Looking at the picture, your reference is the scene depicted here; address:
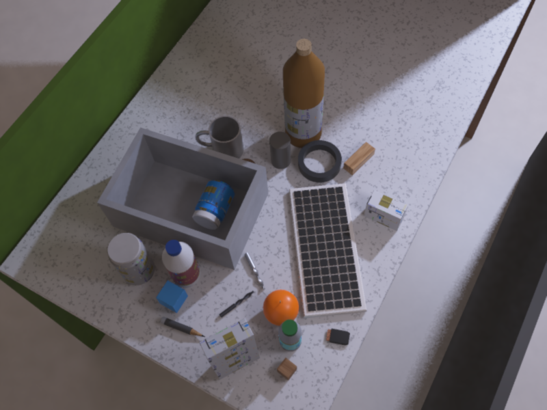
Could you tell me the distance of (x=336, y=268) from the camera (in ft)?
4.231

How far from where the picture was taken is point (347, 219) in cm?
134.0

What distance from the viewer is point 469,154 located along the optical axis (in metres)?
2.304

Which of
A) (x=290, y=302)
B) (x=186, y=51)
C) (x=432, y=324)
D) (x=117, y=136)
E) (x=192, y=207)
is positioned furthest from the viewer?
(x=432, y=324)

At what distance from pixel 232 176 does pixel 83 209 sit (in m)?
0.356

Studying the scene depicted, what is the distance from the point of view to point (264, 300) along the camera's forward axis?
123.3 cm

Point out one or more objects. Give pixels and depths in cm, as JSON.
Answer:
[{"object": "block", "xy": [359, 158], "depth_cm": 139.7}, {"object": "box", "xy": [230, 348], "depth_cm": 106.6}, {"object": "bottle", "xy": [181, 264], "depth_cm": 120.1}]

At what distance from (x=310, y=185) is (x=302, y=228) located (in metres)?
0.118

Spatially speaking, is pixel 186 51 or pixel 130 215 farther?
pixel 186 51

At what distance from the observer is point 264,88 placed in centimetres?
153.2

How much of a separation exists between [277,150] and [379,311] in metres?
0.911

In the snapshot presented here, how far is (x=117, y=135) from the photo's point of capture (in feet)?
4.875

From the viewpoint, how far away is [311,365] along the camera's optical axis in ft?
3.991

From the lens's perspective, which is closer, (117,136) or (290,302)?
(290,302)

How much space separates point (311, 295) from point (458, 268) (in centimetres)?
100.7

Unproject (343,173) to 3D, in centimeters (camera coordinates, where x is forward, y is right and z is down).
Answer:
(141.2, 16.3, -7.2)

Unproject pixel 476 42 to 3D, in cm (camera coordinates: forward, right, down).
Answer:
(157.0, 52.6, -42.0)

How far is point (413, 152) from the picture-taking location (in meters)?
1.430
